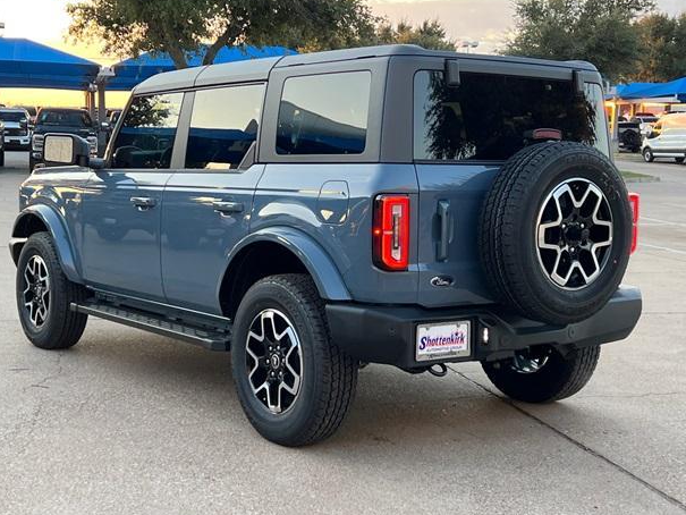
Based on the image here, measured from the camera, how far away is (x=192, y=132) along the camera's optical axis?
5317 millimetres

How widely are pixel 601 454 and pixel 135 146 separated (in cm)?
343

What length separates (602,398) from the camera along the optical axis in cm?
544

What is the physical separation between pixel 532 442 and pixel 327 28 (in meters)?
22.4

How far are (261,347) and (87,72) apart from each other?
3446 centimetres

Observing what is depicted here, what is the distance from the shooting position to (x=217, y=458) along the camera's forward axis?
4.23 meters

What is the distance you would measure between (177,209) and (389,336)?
1753mm

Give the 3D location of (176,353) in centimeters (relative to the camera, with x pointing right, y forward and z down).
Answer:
(-121, 643, 70)

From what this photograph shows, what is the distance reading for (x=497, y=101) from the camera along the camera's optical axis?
4425 mm

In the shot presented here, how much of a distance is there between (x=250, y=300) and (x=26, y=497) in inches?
55.7

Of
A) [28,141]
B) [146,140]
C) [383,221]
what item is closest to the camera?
[383,221]

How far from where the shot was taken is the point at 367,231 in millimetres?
3990

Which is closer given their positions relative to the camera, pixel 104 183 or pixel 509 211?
pixel 509 211

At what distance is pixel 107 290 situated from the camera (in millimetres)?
5904

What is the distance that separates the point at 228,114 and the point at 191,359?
2014 millimetres

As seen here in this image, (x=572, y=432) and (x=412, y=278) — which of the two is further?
(x=572, y=432)

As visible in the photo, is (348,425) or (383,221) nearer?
(383,221)

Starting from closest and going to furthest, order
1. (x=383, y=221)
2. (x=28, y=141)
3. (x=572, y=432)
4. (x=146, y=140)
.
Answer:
(x=383, y=221) < (x=572, y=432) < (x=146, y=140) < (x=28, y=141)

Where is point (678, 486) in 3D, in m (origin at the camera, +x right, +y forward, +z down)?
(1.53, 4.03, 1.04)

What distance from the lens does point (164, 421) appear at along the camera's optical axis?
4793mm

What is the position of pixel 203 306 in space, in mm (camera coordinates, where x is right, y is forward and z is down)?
(-799, 5062, 283)

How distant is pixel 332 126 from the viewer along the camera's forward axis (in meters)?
4.35

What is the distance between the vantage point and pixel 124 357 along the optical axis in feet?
20.5
